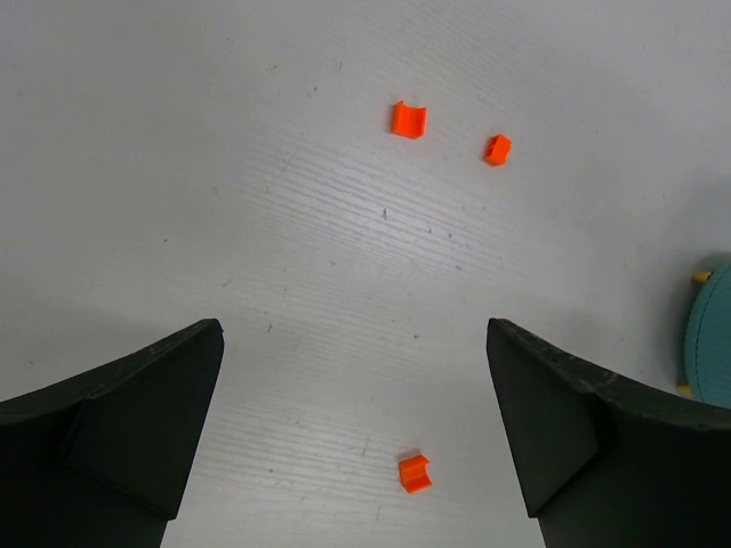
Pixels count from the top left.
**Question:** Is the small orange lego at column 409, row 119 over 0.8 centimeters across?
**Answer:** yes

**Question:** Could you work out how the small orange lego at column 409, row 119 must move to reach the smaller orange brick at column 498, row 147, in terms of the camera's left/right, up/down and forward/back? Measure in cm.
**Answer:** right: 5.5 centimeters, down: 0.9 centimeters, forward: 2.1 centimeters

